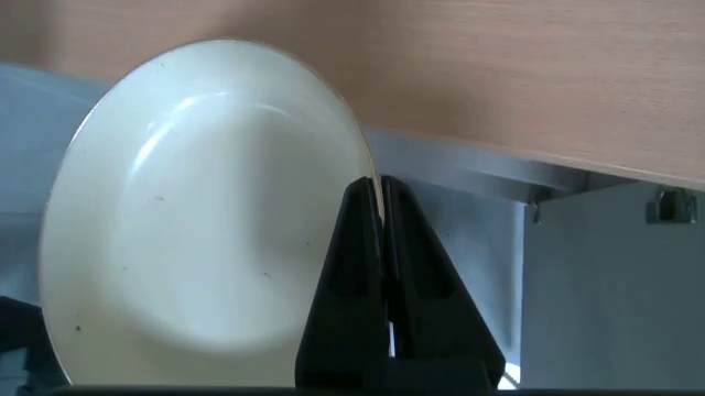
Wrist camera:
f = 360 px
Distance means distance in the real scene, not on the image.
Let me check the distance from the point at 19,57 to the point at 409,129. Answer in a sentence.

As the crow flies, the point at 19,57 to the point at 409,129 is 32.1cm.

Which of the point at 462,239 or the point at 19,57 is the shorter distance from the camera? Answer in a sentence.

Comparing the point at 462,239 with the point at 19,57, the nearer to the camera is the point at 19,57.

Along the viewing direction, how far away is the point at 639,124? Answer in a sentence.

From the lens, the point at 639,124 is about 17.2cm away.

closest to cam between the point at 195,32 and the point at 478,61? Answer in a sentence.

Between the point at 195,32 and the point at 478,61, the lens is nearest to the point at 478,61.

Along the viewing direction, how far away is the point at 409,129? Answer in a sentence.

The distance between the lens and the point at 409,129 is 20.1cm.

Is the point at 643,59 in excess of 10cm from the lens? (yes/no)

yes

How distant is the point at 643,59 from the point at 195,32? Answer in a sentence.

The point at 643,59 lies at a distance from the point at 195,32 of about 26.4cm.

